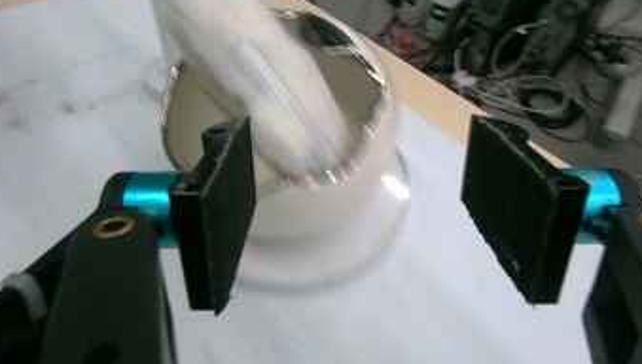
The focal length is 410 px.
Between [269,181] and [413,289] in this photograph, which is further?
[413,289]

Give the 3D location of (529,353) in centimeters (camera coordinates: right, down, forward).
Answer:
(11.8, 9.7, 23.2)

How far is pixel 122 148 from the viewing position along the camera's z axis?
30.9 centimetres

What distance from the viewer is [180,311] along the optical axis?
235 mm

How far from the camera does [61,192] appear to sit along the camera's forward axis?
28.1cm

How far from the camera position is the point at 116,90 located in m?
0.350

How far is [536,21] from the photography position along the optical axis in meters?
1.410

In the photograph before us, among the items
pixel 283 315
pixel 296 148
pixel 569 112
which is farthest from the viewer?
pixel 569 112

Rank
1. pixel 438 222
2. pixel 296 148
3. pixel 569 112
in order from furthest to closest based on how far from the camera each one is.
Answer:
pixel 569 112 > pixel 438 222 > pixel 296 148

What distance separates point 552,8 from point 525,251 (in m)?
1.609

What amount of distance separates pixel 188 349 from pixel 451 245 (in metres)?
0.173

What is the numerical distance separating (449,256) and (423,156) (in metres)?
0.089

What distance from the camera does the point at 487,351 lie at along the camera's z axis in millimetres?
232

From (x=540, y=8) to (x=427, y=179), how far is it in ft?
4.677

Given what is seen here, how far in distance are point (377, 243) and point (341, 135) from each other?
92 millimetres

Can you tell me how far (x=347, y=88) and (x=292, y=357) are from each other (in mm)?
146

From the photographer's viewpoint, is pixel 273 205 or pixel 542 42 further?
pixel 542 42

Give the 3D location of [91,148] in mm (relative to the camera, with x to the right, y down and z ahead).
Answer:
(-170, -25, 307)

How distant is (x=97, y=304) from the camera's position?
56 mm

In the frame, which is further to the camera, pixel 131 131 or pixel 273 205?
pixel 131 131

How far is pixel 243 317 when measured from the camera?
0.235 metres

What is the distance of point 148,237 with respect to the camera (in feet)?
0.225

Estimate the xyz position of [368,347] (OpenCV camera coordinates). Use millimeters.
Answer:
(26, 91, 229)
